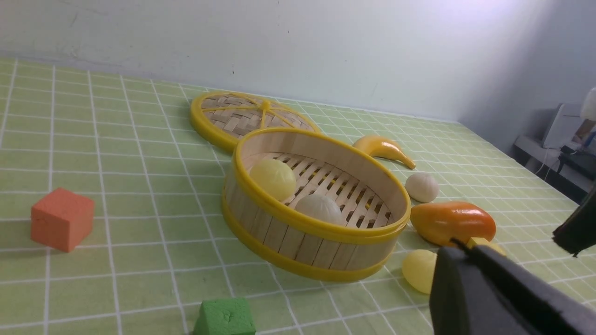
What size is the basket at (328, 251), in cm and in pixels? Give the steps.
Actual span ~ 19.4 cm
Opposite edges: (229, 171), (395, 239)
Apparent span = sqrt((395 - 229)**2 + (239 - 171)**2) = 179 px
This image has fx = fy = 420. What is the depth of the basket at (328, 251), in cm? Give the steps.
Depth = focal length * actual span / apparent span = 420 * 19.4 / 179 = 45.5 cm
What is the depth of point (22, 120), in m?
0.503
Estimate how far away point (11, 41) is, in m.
0.620
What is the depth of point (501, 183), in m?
0.879
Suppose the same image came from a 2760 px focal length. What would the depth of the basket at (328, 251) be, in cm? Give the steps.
Depth = focal length * actual span / apparent span = 2760 * 19.4 / 179 = 299.1 cm
